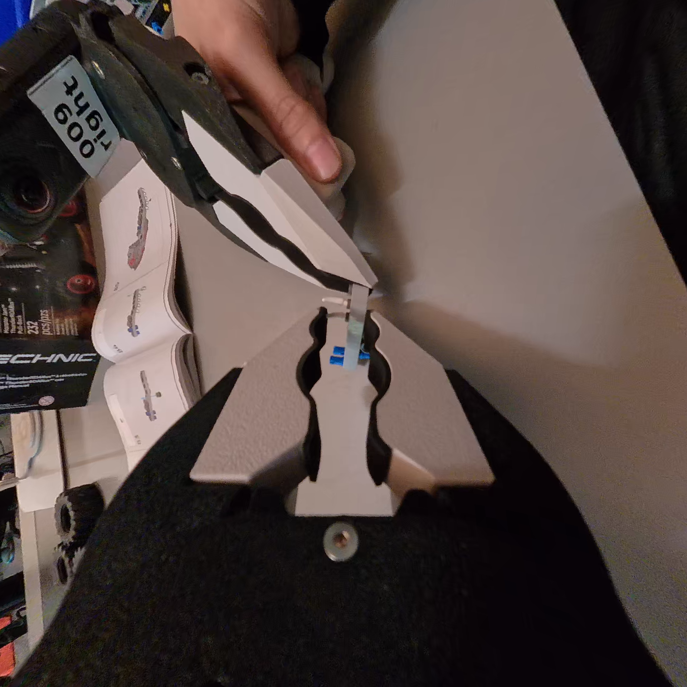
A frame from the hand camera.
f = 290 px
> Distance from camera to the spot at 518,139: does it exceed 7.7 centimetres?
Yes.
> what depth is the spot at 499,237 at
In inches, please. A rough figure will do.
Approx. 5 inches.
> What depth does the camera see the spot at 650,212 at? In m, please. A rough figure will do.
Approx. 0.11 metres.
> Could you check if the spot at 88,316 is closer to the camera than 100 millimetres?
No.
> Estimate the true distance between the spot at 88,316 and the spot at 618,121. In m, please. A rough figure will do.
Approx. 0.44 metres.
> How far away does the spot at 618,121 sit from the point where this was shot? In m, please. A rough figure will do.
Approx. 0.13 metres.
